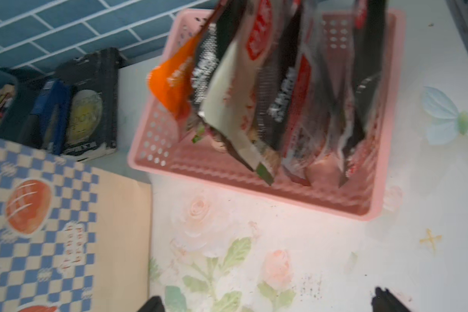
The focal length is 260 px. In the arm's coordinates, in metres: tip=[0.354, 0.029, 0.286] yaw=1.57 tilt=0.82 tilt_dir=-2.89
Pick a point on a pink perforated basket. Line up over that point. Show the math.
Pink perforated basket: pixel (161, 155)
Where the gripper would land: (316, 266)
Gap right in the image ≈ -0.235 m
Gap up in the image ≈ 0.151 m
Image right, in the arm's axes = (cos(yaw), sin(yaw)) = (cos(1.57), sin(1.57)) = (0.001, 1.000)
Image up, in the arm's axes = (-sin(yaw), cos(yaw)) = (-1.000, 0.001)
Move = gap right * image right + gap up * image up = -0.235 * (0.001, 1.000) + 0.151 * (-1.000, 0.001) = (-0.151, -0.235) m
Goal = tip + move = (0.354, 0.029) + (-0.151, -0.235) = (0.203, -0.206) m
Length of the move = sqrt((-0.151)^2 + (-0.235)^2) = 0.279 m
Lined up before moving (within 0.02 m)? 0.279 >= 0.02, so no
